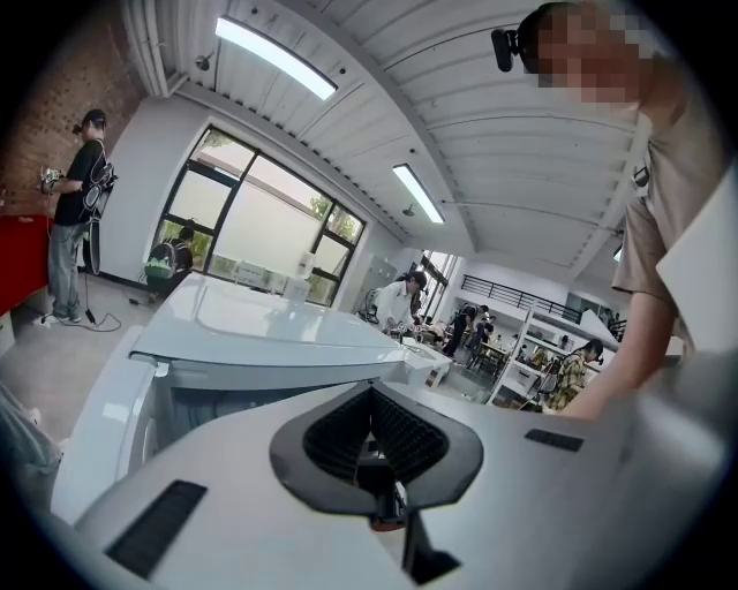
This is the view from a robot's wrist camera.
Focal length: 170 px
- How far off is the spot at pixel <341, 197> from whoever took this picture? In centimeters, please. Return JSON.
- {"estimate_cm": 311.0}
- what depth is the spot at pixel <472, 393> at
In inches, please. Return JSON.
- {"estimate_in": 107.8}
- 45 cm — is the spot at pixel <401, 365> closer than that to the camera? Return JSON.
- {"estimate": true}
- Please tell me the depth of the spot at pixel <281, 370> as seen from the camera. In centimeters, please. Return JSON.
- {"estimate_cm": 15.2}
